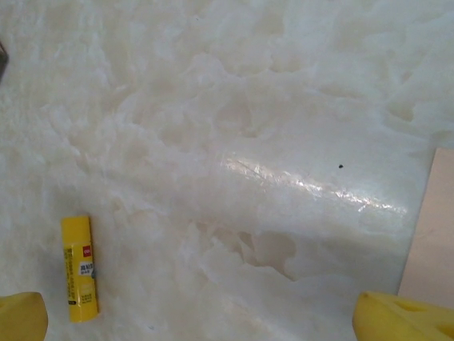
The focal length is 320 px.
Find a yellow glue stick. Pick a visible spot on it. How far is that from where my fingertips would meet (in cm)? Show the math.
Where the fingertips would meet: at (200, 308), depth ≈ 9.3 cm
Yellow glue stick: at (83, 309), depth ≈ 28.5 cm
Forward = object depth − fingertip depth = 28.5 − 9.3 = 19.2 cm
Right of the fingertips ≈ -10.6 cm
Down from the fingertips ≈ 7.4 cm
Distance = √(forward² + right² + down²) = √(19.2² + (-10.6)² + 7.4²) = 23.1 cm
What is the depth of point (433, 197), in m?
0.154
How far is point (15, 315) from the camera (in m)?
0.079
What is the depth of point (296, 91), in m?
0.194
